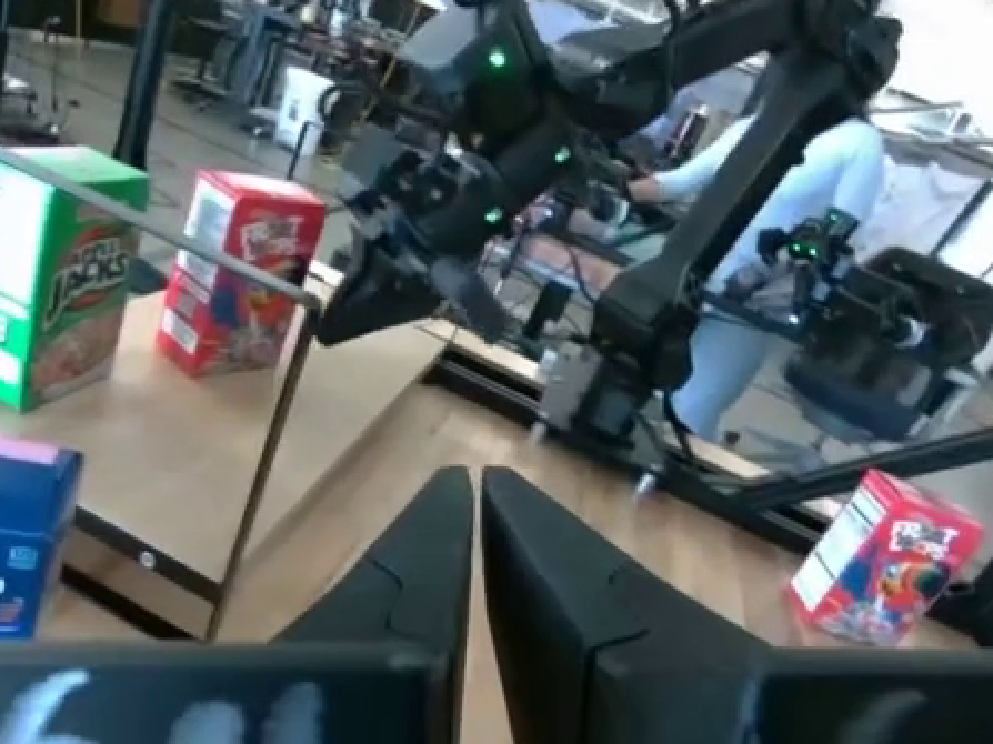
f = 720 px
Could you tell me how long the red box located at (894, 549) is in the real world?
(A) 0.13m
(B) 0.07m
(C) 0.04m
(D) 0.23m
(A) 0.13m
